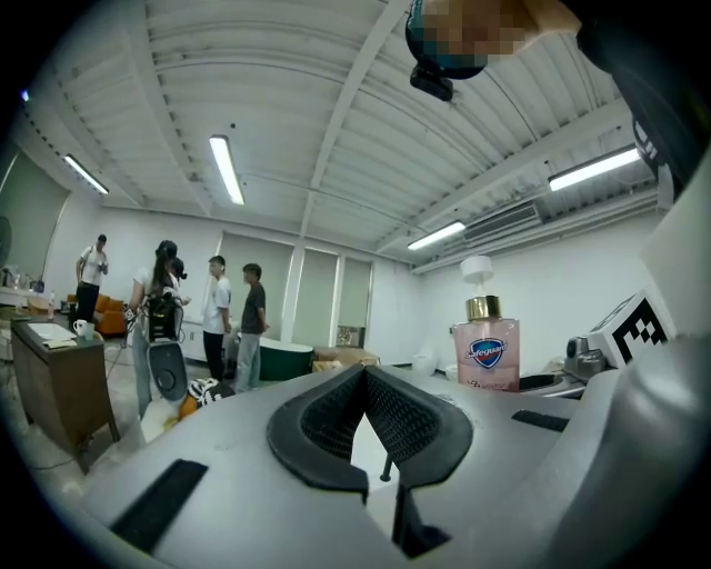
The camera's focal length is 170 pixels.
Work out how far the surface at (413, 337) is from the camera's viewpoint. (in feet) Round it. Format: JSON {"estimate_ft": 13}
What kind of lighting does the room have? Long, bright ceiling lights.
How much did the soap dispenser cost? The photo can't tell that.
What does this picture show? A fisheye view from a gripper shows a pink Safeguard pump bottle close by, with several people standing in a white room behind it.
